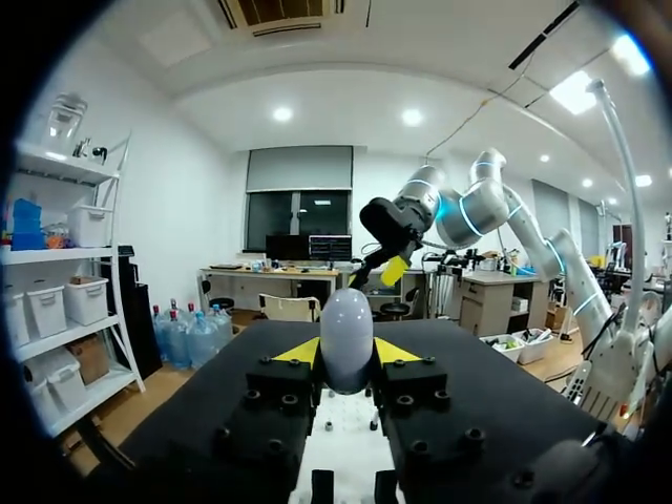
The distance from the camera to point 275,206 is 304.4 centimetres.
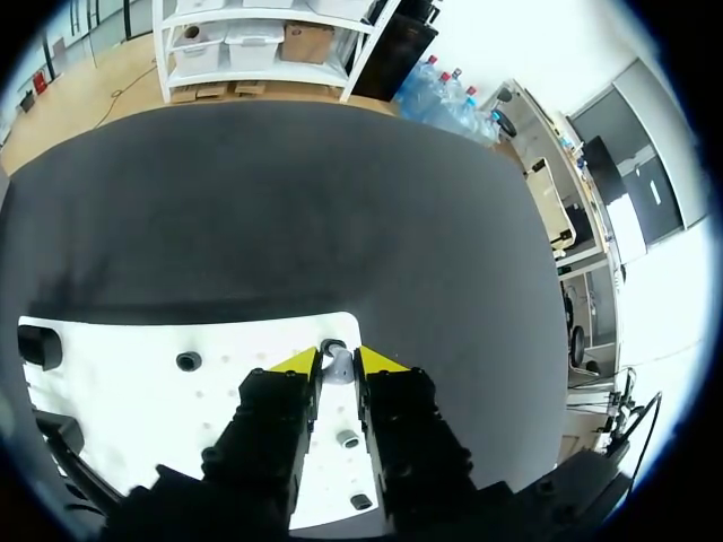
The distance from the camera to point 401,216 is 18.4 centimetres.
